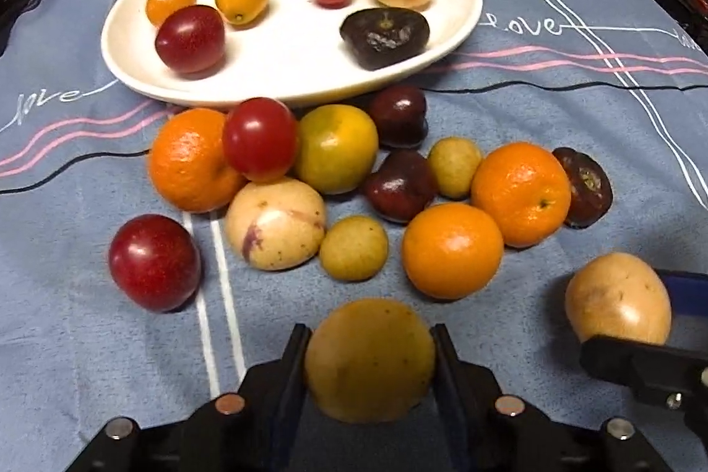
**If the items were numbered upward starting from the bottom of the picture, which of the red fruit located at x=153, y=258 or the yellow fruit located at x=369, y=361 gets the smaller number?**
the yellow fruit

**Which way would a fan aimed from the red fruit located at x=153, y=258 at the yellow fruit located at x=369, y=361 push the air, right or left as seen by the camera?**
right

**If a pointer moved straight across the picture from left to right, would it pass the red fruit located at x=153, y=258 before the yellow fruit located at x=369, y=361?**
yes

